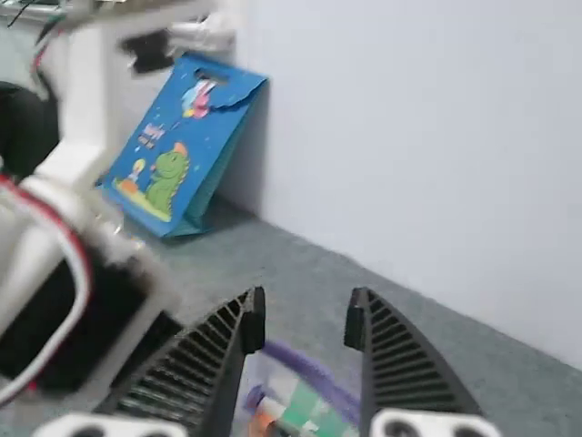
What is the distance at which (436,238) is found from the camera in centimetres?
48.8

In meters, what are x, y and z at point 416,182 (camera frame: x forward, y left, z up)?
(0.480, -0.137, 0.043)

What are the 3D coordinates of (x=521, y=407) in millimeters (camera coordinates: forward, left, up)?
(379, -205, -174)

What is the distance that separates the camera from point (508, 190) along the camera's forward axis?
418 millimetres

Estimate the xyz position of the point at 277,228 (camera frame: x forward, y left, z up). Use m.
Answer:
(0.637, 0.034, -0.014)

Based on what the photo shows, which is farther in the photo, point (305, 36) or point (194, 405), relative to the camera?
point (305, 36)

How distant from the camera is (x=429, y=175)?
0.468m

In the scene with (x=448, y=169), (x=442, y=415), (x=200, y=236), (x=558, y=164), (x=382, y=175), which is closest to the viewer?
(x=442, y=415)

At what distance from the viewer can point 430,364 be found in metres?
0.090

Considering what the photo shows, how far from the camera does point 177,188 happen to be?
1.884ft

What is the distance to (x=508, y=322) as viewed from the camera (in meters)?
0.464

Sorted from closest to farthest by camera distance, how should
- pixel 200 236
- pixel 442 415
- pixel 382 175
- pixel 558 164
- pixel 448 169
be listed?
pixel 442 415 → pixel 558 164 → pixel 448 169 → pixel 382 175 → pixel 200 236

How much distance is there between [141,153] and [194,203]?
0.444ft

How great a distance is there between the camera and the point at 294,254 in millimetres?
576

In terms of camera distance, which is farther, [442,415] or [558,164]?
[558,164]

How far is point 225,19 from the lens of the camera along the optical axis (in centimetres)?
57.9

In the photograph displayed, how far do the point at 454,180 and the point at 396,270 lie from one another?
14.6 centimetres

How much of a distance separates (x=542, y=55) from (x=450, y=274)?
24.8 cm

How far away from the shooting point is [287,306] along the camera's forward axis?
0.477 meters

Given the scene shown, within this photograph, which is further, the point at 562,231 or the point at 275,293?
the point at 275,293

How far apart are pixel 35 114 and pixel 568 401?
865mm

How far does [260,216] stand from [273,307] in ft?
0.740

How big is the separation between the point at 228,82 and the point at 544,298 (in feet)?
1.564
